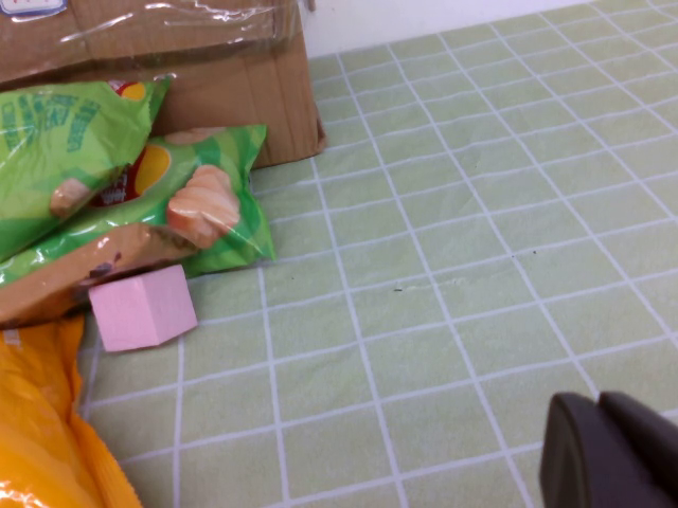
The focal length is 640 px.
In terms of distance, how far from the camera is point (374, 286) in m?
0.373

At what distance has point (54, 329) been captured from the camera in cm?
34.6

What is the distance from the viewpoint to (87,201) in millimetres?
333

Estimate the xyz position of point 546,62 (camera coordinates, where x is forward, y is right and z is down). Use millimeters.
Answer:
(544, 176, -173)

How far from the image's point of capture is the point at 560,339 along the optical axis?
328mm

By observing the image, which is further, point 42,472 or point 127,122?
point 127,122

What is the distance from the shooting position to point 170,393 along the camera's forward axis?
13.09 inches

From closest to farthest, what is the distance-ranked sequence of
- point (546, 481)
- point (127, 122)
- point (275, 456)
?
point (546, 481), point (275, 456), point (127, 122)

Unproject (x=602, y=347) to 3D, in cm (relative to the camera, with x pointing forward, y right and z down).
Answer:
(32.1, 13.1, 3.9)

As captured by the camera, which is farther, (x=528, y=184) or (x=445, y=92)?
(x=445, y=92)

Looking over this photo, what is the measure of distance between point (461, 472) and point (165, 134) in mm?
286

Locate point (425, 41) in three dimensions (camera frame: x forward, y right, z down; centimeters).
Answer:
(60.2, 8.2, -21.1)

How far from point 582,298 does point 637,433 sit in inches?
10.35

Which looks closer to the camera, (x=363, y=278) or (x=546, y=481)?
(x=546, y=481)

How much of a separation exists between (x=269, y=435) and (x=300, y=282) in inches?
4.15

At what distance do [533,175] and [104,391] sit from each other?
299 millimetres

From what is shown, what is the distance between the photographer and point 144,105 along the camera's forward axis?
0.384m

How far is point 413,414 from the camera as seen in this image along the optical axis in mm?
305

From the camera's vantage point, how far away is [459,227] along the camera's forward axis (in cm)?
40.3

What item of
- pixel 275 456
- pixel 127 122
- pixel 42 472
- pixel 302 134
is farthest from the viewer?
pixel 302 134

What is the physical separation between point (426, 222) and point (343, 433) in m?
0.161

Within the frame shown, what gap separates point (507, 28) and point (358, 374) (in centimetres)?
41.8

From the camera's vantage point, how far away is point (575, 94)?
0.502 meters
